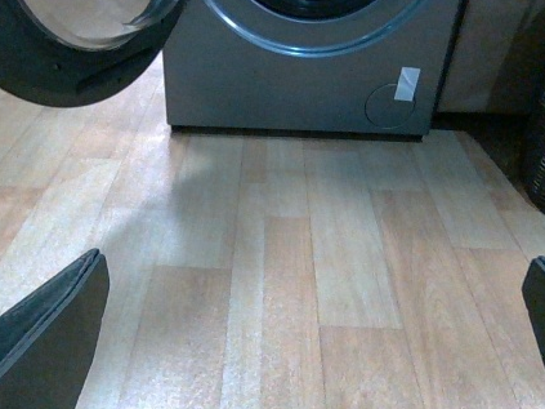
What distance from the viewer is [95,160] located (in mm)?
1061

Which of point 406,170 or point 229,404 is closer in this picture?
point 229,404

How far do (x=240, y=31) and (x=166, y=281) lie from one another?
51.3 cm

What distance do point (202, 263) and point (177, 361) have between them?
192 millimetres

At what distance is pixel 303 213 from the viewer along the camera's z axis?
0.98 m

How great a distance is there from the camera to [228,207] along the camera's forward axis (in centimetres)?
97.5

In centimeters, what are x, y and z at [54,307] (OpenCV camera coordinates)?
(-3.5, 1.6, 8.3)

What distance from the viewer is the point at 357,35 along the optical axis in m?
1.02

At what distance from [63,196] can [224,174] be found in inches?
12.34

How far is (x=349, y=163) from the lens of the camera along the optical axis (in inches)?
44.14

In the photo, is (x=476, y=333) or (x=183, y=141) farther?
(x=183, y=141)

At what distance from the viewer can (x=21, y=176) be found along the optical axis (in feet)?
3.29

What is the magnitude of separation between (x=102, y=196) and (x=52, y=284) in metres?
0.93

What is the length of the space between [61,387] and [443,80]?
1.17 meters

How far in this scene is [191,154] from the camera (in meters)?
1.11

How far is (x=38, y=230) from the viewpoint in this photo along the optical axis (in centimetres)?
89.0

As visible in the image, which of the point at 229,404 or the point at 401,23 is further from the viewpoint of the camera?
the point at 401,23

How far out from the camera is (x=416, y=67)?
3.496ft

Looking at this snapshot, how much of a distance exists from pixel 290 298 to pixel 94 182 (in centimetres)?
46.3

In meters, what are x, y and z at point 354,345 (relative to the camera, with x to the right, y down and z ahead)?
(0.117, 0.199, 0.744)

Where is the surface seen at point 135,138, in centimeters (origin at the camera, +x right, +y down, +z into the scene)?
(-30.6, -14.7, 114.2)
